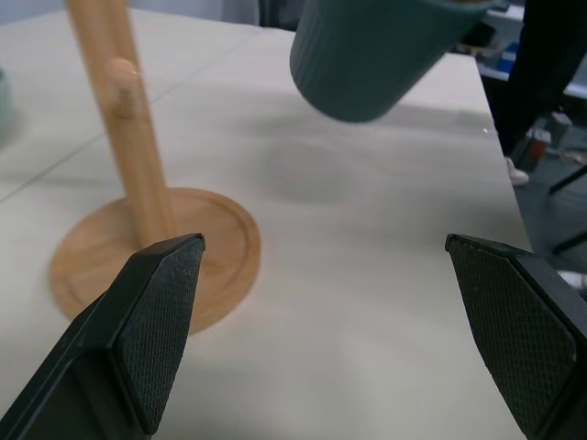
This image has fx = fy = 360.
What is the distance between the camera and the post? I need it in mm. Roughly is fine. If something is missing from the image, reply unknown. 172 mm
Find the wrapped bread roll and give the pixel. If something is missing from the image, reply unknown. unknown
